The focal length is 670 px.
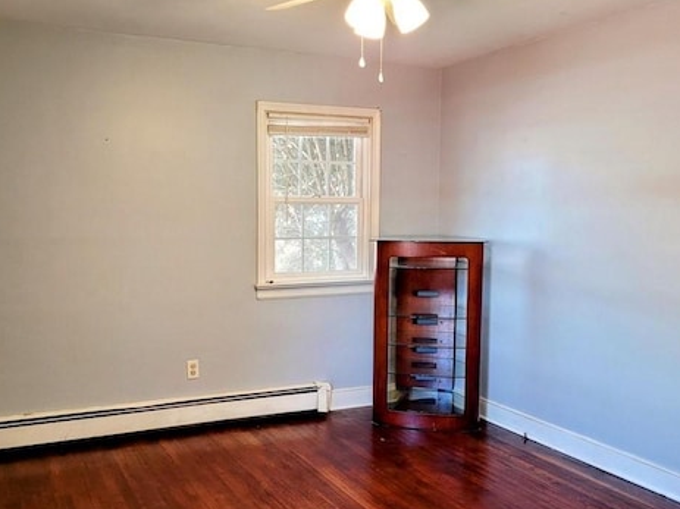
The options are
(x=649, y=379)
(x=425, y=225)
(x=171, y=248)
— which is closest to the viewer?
(x=649, y=379)

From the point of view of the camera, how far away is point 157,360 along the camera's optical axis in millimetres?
3776

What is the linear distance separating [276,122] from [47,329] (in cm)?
178

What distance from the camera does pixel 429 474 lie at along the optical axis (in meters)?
3.24

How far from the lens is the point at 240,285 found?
3.98 m

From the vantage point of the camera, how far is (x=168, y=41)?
3.72 m

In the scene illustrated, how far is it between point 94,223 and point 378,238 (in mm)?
1765

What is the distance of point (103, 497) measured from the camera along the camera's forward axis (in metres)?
2.87

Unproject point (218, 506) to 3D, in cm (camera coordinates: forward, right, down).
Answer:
(282, -53, 110)

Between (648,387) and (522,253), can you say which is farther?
(522,253)

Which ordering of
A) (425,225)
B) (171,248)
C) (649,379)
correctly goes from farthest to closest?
(425,225), (171,248), (649,379)

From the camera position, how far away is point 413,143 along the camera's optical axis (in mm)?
4499

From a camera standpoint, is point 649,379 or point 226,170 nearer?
point 649,379

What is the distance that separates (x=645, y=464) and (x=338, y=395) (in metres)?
1.84

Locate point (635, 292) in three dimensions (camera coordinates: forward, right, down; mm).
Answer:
(3234, 1391, 184)

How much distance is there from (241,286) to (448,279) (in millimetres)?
1271

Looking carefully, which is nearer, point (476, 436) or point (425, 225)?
point (476, 436)

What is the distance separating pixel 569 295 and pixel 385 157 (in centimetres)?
148

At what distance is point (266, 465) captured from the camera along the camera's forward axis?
3.31 m

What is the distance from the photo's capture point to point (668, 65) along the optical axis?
3.10m

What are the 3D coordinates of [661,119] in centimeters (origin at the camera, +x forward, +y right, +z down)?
(313, 144, -60)

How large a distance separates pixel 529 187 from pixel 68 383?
2.78m

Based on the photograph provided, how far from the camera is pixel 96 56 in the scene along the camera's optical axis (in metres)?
3.55
